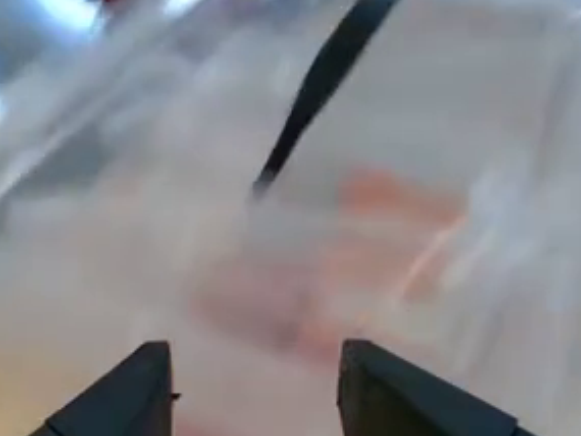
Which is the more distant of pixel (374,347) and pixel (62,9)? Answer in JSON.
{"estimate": "pixel (62,9)"}
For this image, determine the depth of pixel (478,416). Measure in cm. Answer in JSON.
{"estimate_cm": 7.9}
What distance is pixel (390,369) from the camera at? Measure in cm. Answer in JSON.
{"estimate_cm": 9.3}
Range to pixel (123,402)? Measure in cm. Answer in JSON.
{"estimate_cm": 7.8}
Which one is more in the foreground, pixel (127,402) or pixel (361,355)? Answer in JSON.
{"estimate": "pixel (127,402)"}
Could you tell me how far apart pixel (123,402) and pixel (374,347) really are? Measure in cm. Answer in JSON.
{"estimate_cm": 4.1}
